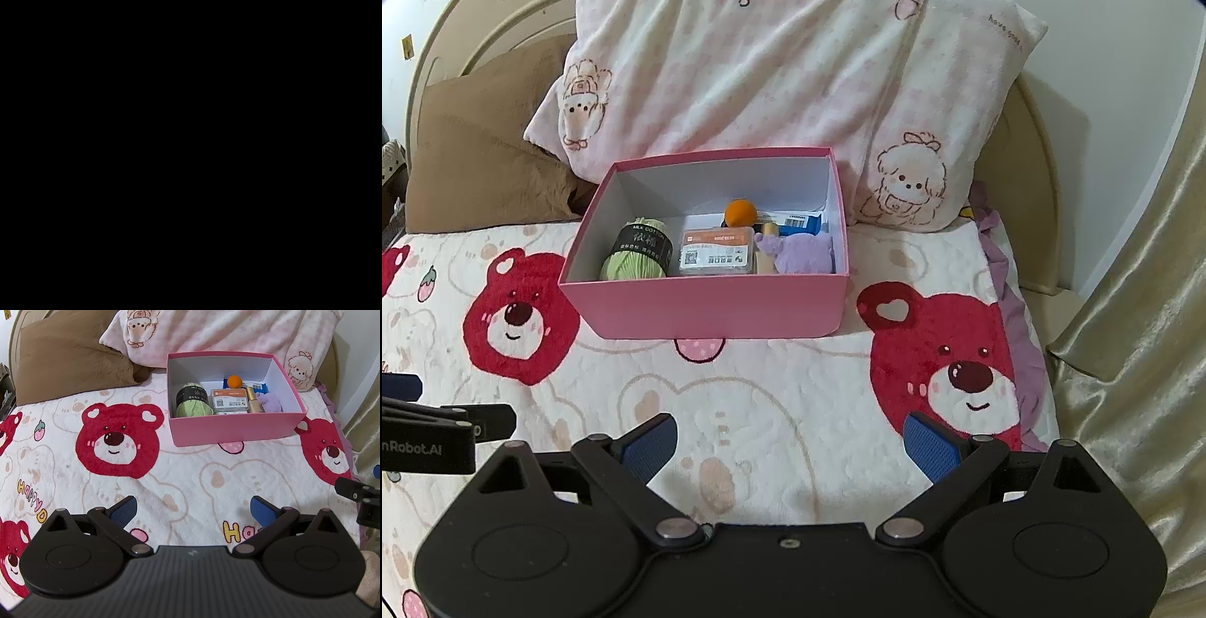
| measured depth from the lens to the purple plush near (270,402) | 36.4cm |
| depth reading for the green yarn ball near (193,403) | 34.4cm |
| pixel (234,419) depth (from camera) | 30.6cm |
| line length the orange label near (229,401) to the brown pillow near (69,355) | 49.0cm |
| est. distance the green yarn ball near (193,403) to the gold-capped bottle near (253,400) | 15.7cm |
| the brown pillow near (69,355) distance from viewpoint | 36.9cm |
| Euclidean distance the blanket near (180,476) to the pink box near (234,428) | 14.1cm |
